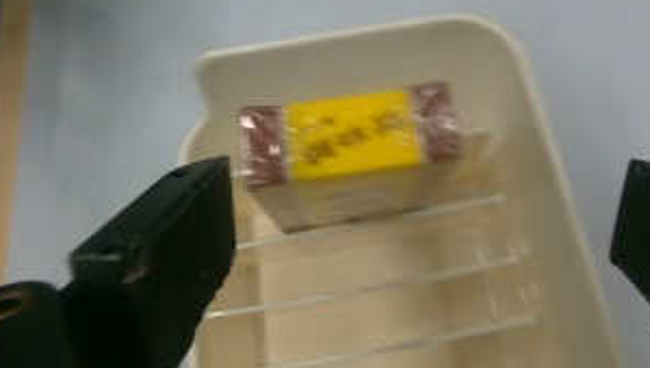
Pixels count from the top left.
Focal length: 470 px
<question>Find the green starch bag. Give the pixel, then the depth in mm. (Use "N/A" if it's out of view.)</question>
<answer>N/A</answer>
